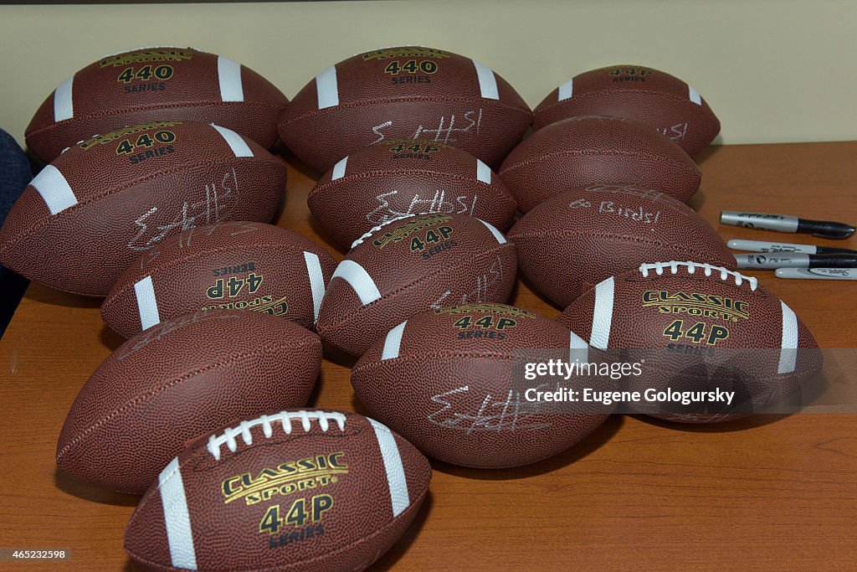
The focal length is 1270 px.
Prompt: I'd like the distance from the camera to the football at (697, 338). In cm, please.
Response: 120.7 centimeters.

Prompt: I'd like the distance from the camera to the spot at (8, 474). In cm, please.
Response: 121.7 centimeters.

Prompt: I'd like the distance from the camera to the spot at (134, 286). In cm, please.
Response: 128.4 centimeters.

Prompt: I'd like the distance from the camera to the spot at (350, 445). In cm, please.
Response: 109.1 centimeters.

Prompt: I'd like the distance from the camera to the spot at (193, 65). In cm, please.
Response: 156.6 centimeters.

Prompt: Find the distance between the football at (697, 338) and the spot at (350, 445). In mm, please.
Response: 354 millimeters.

